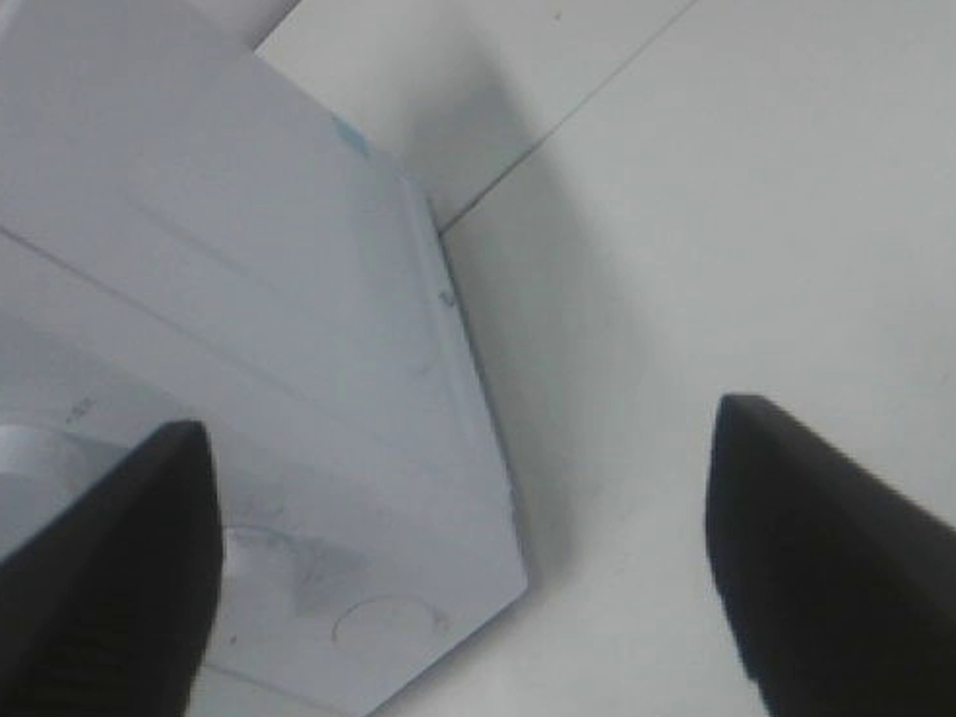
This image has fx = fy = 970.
From the end effector fingertips to the round button located at 14,475 it is 17 cm.
